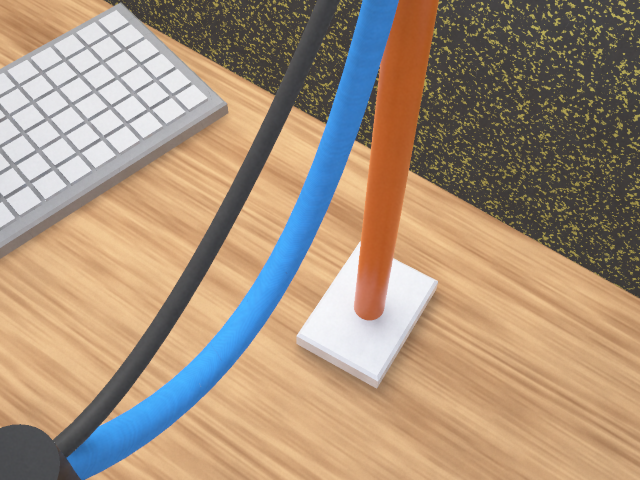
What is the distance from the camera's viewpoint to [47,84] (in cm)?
60.6

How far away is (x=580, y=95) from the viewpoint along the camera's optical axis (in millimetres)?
705

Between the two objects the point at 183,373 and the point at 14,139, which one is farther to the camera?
the point at 14,139

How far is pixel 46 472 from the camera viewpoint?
0.20 metres

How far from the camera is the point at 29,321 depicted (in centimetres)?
53.0

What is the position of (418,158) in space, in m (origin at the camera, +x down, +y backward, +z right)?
(-0.084, -0.901, 0.102)

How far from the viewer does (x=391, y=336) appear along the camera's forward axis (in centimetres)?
51.2

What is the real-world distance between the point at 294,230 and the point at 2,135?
341 mm

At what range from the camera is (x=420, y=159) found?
90.0 cm

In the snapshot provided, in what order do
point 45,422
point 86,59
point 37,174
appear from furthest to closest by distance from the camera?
point 86,59 → point 37,174 → point 45,422

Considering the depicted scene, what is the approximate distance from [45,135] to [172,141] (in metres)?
0.08

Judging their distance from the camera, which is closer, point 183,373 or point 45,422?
point 183,373

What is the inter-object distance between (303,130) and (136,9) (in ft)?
1.63

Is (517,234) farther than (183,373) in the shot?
Yes

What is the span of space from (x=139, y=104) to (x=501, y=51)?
308mm

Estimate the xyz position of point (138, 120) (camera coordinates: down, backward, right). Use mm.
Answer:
(-81, -591, -123)

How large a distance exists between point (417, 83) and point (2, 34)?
16.81 inches

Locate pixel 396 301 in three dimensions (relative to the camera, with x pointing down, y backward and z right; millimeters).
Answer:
(37, -524, 46)

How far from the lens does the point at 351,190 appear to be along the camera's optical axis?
58.4 cm

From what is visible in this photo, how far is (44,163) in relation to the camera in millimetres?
571

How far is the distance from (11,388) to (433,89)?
472 millimetres

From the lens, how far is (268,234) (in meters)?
0.56

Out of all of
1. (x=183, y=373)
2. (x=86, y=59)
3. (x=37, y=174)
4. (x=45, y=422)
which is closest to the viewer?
(x=183, y=373)
